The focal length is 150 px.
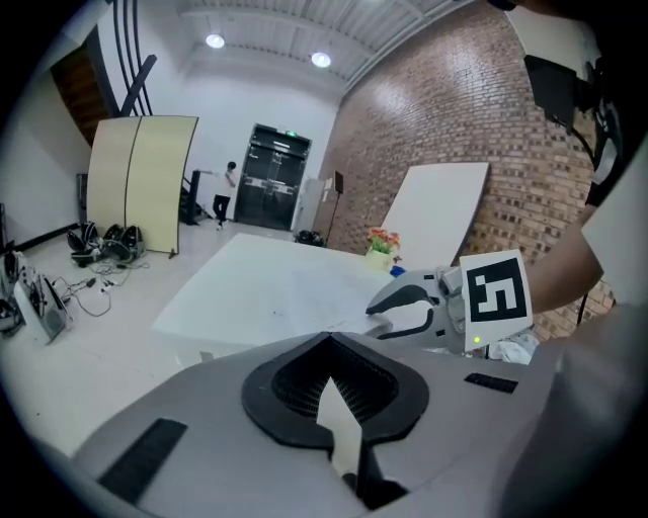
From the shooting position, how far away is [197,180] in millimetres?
2755

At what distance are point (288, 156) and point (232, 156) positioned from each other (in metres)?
1.789

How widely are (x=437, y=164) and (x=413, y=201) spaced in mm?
485

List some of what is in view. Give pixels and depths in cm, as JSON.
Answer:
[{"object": "table", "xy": [253, 283], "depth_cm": 31.2}]

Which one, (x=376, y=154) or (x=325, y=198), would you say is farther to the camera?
(x=325, y=198)

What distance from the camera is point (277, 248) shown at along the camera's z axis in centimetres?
60.0

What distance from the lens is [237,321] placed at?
20.1 centimetres

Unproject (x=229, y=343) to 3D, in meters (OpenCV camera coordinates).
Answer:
(-0.126, 0.110, 0.161)

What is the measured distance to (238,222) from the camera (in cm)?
469.4

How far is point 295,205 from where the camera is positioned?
5210 millimetres

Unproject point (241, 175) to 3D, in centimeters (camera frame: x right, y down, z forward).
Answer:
(-272.8, -260.6, 411.8)

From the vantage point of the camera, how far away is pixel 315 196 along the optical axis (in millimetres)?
4379

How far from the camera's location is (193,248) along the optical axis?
2.061 meters

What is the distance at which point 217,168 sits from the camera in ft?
12.175

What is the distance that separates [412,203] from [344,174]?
2.303 m

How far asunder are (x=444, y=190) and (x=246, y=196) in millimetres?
5242

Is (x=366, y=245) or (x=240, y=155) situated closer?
(x=366, y=245)

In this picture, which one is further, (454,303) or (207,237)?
(207,237)
